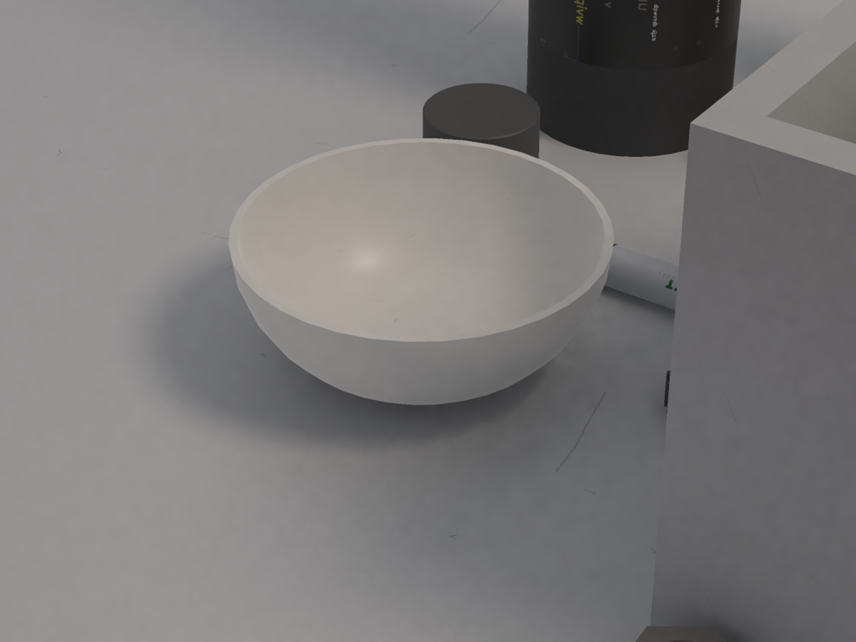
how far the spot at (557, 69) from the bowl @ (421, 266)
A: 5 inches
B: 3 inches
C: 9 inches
A
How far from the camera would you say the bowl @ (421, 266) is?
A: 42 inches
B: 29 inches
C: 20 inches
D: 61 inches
B
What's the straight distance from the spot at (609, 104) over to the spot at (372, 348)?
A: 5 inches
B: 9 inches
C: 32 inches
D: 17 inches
B
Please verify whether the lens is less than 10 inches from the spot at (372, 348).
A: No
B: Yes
A
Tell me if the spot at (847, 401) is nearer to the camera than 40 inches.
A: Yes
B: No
A
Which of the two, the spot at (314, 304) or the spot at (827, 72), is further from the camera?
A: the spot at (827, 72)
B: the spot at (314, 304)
B
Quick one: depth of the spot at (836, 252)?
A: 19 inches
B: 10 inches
A
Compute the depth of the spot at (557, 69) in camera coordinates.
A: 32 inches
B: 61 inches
A
